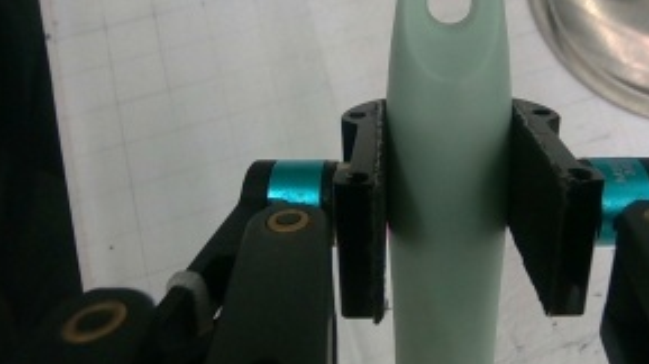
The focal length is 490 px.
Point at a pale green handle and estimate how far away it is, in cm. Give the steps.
Location: (450, 75)
Edges: (391, 141), (506, 141)
Size in the image = 506 - 391 = 115 px
Real size ~ 2.1 cm
Depth = focal length * real size / size in the image = 490 * 2.1 / 115 = 8.9 cm
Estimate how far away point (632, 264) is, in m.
0.064
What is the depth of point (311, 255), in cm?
6.0
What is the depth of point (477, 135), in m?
0.088
